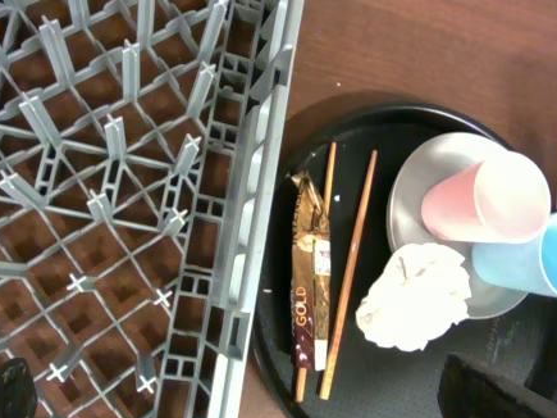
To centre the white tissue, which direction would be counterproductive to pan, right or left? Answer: Left
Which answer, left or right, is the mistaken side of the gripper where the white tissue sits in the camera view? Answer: Left
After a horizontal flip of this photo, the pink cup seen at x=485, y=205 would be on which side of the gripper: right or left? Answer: Left
